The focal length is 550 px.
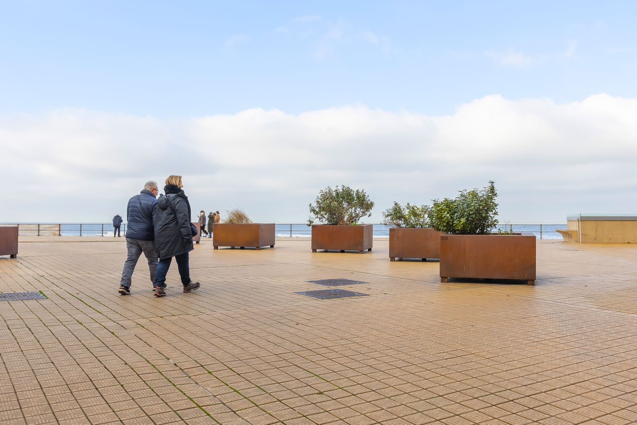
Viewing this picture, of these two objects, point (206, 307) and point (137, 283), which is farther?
point (137, 283)

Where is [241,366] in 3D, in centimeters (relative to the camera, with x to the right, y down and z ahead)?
(-61, 123, 440)

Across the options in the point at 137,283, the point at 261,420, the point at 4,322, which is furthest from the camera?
the point at 137,283

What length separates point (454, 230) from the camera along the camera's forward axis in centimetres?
1026

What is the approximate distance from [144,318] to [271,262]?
25.4 feet

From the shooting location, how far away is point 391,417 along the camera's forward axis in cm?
332

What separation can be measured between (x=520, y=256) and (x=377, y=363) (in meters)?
5.81

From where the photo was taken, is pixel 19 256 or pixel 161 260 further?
pixel 19 256

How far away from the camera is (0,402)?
3.49m

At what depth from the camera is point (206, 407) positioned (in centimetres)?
348

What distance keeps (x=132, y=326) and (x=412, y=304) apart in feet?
11.6

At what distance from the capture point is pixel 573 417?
3.33 metres

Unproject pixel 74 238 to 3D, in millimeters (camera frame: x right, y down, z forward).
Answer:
(-13636, 1467, 30719)

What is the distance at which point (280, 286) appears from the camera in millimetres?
9164

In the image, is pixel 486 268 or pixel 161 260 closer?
pixel 161 260

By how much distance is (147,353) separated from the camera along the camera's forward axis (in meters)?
4.74

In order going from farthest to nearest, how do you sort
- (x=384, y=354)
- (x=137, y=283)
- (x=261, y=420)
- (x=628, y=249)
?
(x=628, y=249), (x=137, y=283), (x=384, y=354), (x=261, y=420)

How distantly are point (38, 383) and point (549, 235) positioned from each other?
112 feet

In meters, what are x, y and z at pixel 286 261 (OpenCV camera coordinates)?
(-0.85, 1.28, 14.52)

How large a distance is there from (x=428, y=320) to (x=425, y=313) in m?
0.47

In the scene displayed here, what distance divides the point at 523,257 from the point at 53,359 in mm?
7544

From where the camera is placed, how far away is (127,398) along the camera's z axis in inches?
142

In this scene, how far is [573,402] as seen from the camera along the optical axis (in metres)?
3.59
